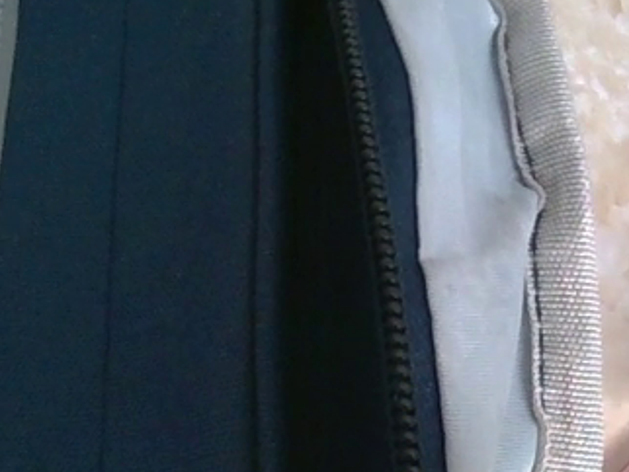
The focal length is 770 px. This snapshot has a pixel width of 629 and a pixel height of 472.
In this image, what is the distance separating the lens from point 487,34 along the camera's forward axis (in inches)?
4.57

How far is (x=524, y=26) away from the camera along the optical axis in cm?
11.5

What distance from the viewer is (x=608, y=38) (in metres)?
0.465

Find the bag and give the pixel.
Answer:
[104, 233]

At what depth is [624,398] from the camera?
397mm

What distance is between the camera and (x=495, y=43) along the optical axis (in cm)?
11.5

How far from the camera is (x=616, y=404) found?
393 mm
